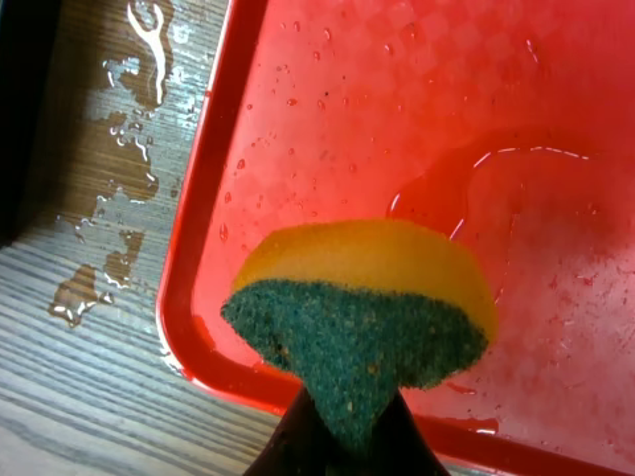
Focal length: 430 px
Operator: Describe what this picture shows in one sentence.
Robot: A gripper holds a green and orange-yellow sponge over a wet red tray on a wood-grain surface, with water spilled beside the tray.
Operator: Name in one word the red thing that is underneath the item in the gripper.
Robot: Tray
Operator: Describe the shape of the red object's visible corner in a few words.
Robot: Smoothly rounded
Operator: Need depth of the point at <474, 422> from the camera. In inches, please.
Robot: 9.6 in
Operator: Which object lies further away from the lens, the point at <184, 82> or the sponge near <364, 311>?
Robot: The point at <184, 82>
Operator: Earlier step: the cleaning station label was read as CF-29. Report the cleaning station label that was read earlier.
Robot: The cleaning station label was CF-29.
